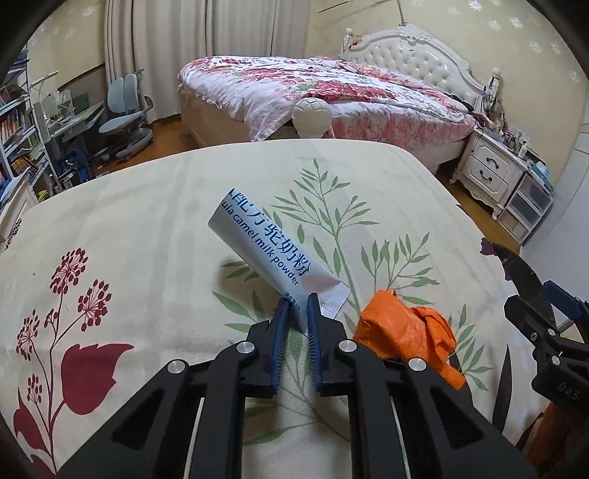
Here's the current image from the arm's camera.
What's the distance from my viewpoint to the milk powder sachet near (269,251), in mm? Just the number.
114
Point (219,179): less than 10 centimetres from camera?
no
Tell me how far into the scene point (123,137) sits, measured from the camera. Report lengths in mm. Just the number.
1587
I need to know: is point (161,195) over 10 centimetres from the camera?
yes
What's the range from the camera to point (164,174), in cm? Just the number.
22.0
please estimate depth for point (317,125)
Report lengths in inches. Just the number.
18.2
